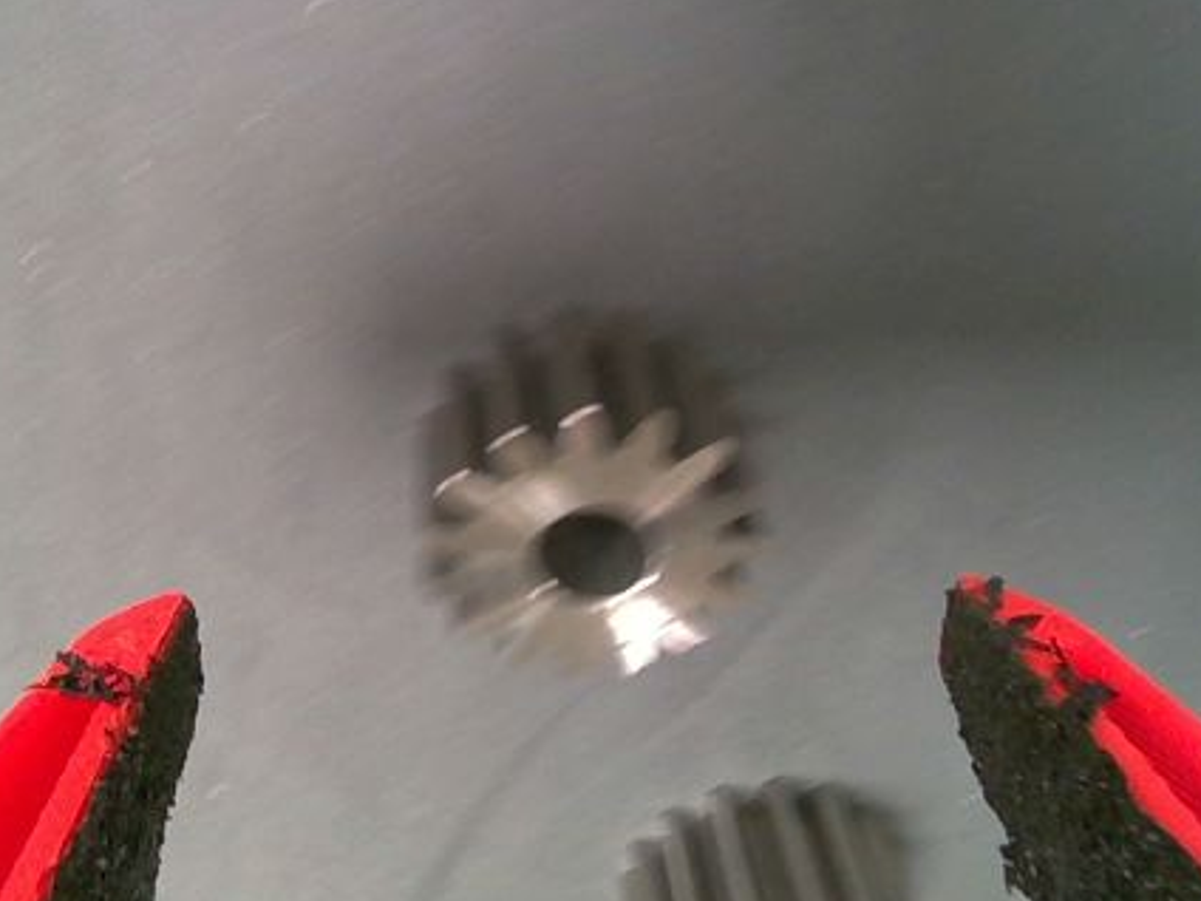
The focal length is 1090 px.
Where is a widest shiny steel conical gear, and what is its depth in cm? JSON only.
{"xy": [590, 508], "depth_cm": 13.8}
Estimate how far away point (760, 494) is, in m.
0.160
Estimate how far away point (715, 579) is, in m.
0.135
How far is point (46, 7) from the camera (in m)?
0.120
